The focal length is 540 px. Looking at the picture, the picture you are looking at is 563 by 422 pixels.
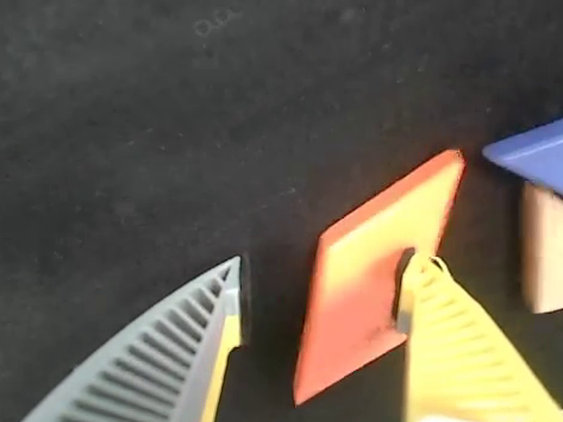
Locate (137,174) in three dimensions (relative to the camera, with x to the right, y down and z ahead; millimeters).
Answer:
(-32, -8, 119)

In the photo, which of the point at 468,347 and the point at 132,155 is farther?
the point at 132,155

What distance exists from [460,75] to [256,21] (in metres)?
0.04

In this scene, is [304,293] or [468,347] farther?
[304,293]

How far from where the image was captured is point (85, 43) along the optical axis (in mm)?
106

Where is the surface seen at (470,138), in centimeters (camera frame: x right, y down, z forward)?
(4.2, -1.6, 12.0)

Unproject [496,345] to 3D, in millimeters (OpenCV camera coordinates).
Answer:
(38, 23, 96)

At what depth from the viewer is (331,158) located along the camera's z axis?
120 mm

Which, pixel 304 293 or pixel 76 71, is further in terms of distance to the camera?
pixel 304 293

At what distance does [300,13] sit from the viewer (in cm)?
10.6

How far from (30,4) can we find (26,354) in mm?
86

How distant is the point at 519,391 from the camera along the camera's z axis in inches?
3.41

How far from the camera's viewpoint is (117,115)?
11.3cm

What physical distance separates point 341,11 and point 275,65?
0.055 ft

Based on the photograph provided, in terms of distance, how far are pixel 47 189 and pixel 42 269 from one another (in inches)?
0.83

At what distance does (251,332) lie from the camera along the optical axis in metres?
0.14

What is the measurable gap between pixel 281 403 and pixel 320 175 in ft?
0.23

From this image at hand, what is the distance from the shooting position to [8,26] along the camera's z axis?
0.340ft

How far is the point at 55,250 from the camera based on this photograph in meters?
0.13

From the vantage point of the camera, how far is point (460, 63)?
11.2cm

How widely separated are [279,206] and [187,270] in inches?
1.09
